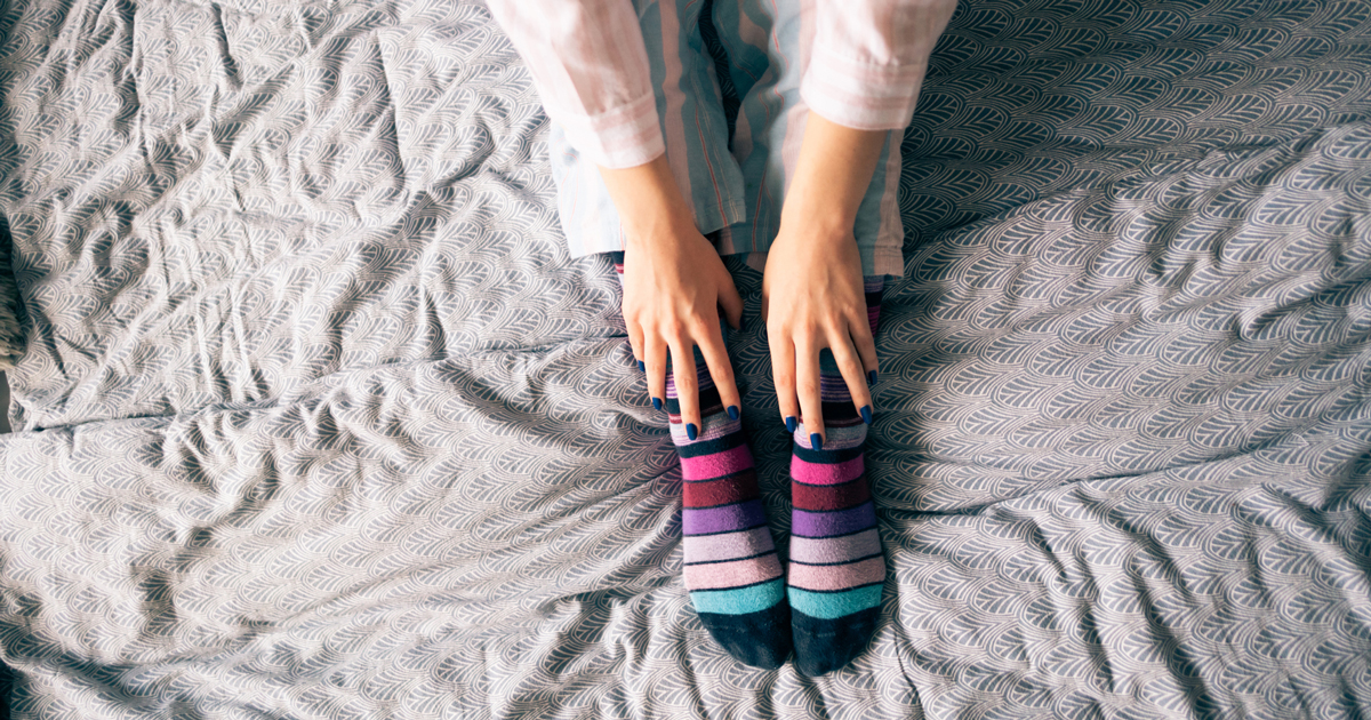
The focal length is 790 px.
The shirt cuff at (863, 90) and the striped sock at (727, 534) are 33.9 cm apart.
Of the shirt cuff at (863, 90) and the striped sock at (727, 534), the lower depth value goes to the shirt cuff.
